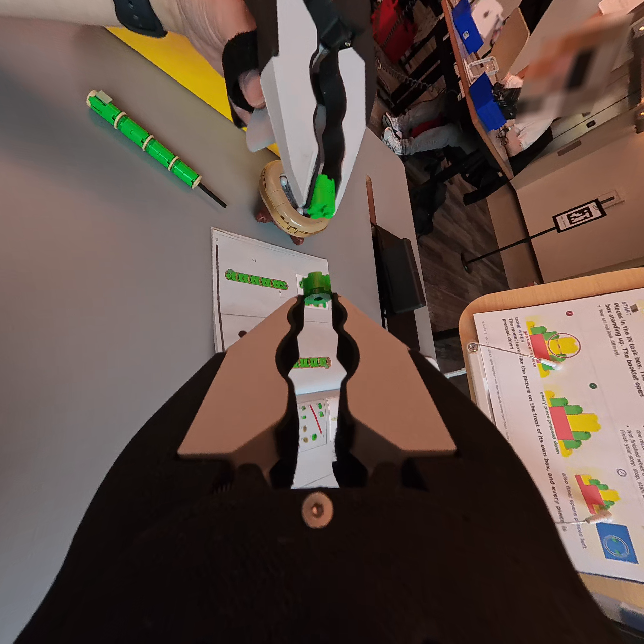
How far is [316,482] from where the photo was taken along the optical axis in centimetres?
31.2

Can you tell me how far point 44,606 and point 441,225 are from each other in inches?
128.51

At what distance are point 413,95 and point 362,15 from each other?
3202 millimetres

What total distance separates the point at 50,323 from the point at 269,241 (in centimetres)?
23.1

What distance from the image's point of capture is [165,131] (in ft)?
0.974

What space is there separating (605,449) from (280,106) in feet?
1.411

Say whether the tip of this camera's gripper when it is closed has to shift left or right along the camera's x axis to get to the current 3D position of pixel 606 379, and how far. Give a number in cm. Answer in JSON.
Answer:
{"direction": "right", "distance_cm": 31.7}

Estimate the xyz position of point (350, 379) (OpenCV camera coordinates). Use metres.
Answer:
(0.009, 0.018, 0.084)

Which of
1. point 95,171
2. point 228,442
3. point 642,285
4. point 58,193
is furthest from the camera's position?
point 642,285

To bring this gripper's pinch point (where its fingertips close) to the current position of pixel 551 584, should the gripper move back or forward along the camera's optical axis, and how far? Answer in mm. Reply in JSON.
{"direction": "back", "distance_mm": 109}

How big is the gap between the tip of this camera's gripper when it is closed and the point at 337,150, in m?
0.088

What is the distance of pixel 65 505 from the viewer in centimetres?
18.2

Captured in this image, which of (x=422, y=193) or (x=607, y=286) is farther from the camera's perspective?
(x=422, y=193)

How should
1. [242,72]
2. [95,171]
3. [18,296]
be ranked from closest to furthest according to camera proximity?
[242,72] → [18,296] → [95,171]

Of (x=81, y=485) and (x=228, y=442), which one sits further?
(x=81, y=485)

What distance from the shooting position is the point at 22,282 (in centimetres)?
19.5

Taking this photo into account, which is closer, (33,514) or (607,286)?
(33,514)

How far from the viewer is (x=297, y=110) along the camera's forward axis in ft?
0.443

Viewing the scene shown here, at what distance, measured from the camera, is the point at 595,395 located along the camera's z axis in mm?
301

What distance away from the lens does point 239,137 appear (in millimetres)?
366

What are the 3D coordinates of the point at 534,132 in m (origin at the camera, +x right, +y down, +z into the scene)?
(1.557, -1.389, 1.983)

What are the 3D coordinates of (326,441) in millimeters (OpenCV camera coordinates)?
(6, 147, 333)

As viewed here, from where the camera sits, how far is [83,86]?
0.254m

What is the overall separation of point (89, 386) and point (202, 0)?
10.40 inches

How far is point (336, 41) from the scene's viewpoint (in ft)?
0.532

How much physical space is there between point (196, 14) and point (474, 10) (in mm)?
3161

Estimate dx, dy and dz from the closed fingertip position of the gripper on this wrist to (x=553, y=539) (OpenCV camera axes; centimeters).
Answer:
(4.4, 5.3, -10.4)
